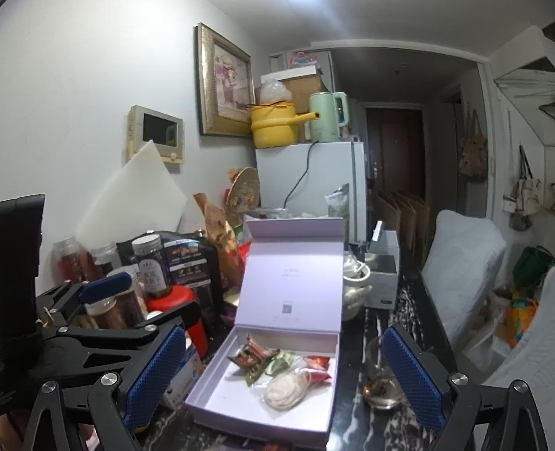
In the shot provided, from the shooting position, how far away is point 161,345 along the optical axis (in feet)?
0.292

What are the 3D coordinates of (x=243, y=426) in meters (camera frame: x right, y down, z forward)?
(-0.052, 0.286, 0.271)

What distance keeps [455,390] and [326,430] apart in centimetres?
27.8

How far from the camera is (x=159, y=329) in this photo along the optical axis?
0.125m

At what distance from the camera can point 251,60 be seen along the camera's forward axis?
1.239 meters

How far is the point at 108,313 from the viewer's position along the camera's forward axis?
12.50 inches

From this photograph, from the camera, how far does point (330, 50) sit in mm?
1484

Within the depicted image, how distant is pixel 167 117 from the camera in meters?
0.671

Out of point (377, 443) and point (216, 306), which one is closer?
point (377, 443)

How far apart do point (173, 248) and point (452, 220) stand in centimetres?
92.0

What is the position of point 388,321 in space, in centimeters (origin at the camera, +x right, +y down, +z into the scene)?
(27.1, 22.9, 53.3)

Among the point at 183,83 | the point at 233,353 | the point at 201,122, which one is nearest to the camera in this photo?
the point at 233,353

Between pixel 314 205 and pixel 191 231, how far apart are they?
0.576 meters

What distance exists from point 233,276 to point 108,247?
0.302m

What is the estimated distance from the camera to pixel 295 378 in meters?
0.368

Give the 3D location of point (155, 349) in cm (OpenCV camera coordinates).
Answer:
(-5.1, 5.0, 8.5)

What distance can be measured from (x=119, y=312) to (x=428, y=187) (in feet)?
13.198

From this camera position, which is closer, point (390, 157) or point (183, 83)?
point (183, 83)

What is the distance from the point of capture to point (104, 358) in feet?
0.288

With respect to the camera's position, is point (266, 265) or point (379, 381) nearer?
point (379, 381)

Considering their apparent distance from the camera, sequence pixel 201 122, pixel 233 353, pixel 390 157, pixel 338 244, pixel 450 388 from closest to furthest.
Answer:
pixel 450 388
pixel 233 353
pixel 338 244
pixel 201 122
pixel 390 157

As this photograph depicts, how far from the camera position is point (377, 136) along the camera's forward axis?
350.4 centimetres

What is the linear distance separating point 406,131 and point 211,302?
3.861m
